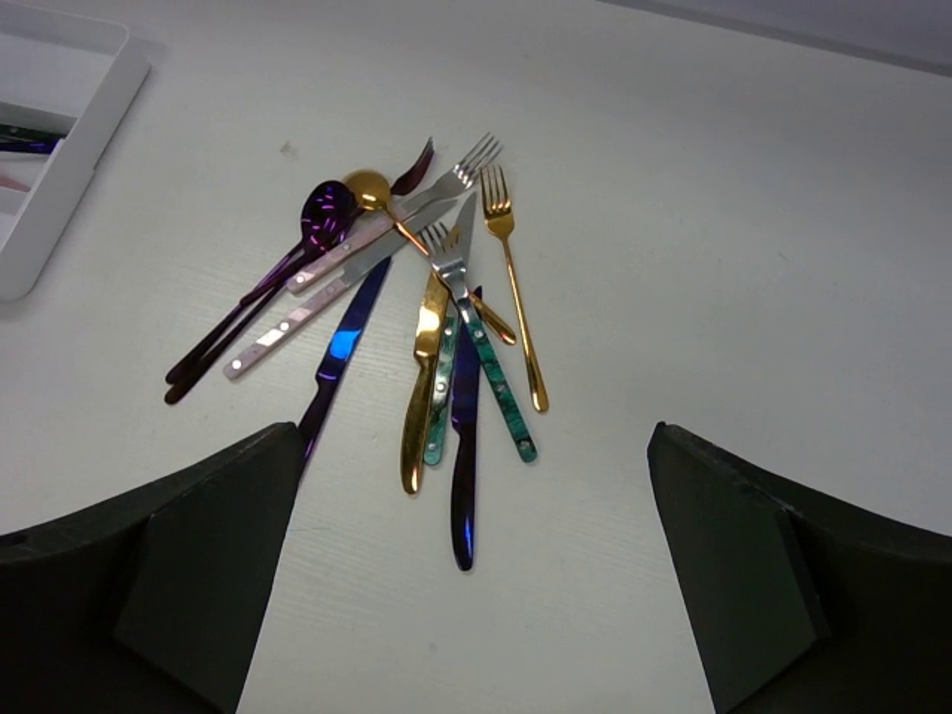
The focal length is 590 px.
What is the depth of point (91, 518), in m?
0.085
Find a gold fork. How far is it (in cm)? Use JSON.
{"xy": [497, 204], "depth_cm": 49.6}
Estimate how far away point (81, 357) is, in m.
0.450
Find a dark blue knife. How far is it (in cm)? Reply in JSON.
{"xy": [464, 412], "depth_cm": 43.3}
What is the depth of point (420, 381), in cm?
44.2
